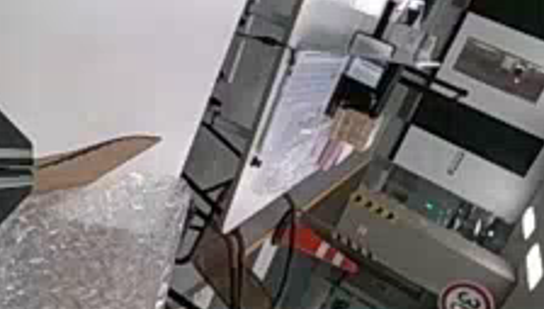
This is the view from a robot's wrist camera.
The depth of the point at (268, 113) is 1.08m.
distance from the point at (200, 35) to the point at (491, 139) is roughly 10.36m
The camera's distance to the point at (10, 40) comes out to 0.32m.
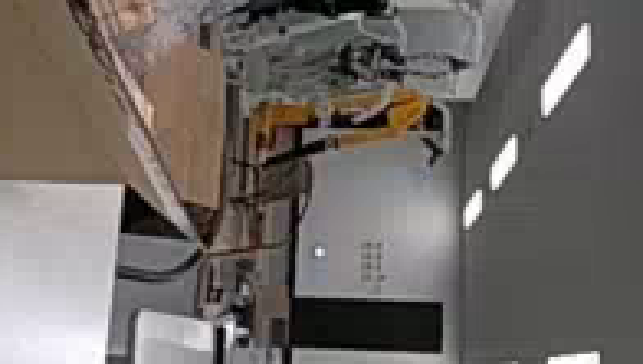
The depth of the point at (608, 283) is 4.72m.
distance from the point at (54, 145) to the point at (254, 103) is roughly 5.45m
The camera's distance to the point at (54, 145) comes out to 0.44m.
